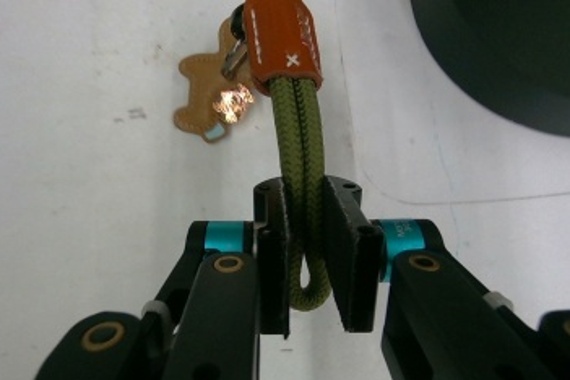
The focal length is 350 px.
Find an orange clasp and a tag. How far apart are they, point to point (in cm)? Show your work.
Orange clasp: pixel (278, 20), depth: about 10.0 cm
Tag: pixel (221, 98), depth: about 16.5 cm
Gap in the image plane: about 2.5 cm
Depth gap = 16.5 - 10.0 = 6.5 cm
Straight-line distance = sqrt(gap in the image plane^2 + depth gap^2) = sqrt(2.5^2 + 6.5^2) = 7.0 cm
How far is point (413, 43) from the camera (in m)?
0.163
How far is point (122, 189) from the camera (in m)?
0.163
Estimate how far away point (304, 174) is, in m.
0.097
